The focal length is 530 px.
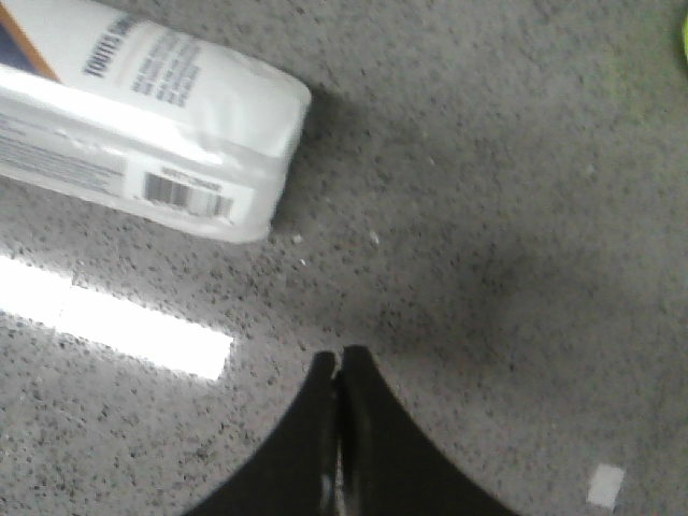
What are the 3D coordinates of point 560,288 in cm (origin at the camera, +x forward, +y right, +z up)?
(27.7, 11.5, -2.2)

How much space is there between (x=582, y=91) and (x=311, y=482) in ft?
0.892

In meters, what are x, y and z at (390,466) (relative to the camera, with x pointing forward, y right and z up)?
(0.071, 0.007, -0.030)

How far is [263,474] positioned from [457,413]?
0.218 meters

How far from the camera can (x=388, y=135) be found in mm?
264

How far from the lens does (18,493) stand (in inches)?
9.40

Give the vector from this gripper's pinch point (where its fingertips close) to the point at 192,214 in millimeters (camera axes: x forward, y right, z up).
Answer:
(81, -58, 44)

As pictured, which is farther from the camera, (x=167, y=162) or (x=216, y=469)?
(x=216, y=469)

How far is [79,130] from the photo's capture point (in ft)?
0.599

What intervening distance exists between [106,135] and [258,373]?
129 millimetres

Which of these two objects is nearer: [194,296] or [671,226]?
[194,296]

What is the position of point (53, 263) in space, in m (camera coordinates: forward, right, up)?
(0.241, -0.129, -0.008)

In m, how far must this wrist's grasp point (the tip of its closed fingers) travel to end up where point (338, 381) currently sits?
0.020

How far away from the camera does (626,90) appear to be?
0.929 feet

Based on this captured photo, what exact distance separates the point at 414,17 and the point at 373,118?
0.055m

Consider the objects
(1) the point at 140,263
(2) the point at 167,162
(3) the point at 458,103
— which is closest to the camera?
(2) the point at 167,162

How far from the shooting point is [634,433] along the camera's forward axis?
11.16 inches

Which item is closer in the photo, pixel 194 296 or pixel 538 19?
pixel 194 296

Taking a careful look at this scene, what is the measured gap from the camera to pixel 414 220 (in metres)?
0.266

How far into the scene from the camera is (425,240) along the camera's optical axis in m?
0.266

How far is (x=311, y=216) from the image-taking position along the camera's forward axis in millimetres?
258

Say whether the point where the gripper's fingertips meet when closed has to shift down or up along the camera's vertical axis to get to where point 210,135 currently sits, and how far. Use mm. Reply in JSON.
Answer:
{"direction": "up", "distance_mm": 70}

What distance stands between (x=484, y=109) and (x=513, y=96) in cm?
1.7

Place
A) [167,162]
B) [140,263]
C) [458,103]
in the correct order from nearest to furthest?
[167,162]
[140,263]
[458,103]

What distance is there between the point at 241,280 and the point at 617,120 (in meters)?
0.213

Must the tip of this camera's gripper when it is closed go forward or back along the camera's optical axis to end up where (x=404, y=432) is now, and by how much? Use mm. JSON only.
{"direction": "back", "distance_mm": 36}

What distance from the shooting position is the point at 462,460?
0.883 ft
